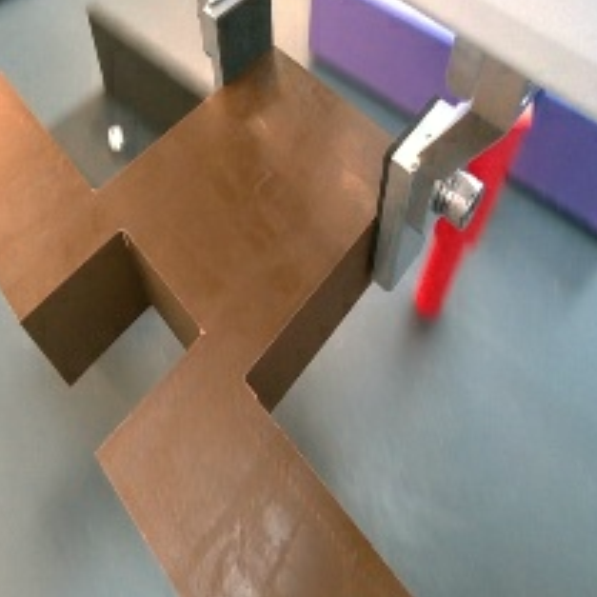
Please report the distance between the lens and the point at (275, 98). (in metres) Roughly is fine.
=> The depth is 0.15 metres.
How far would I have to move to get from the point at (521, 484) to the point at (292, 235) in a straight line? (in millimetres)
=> Approximately 149 millimetres.
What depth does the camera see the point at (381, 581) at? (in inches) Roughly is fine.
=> 3 inches or so.
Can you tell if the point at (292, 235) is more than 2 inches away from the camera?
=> yes
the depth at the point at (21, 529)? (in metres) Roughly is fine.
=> Close to 0.18 metres.
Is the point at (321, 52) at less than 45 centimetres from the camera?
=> yes
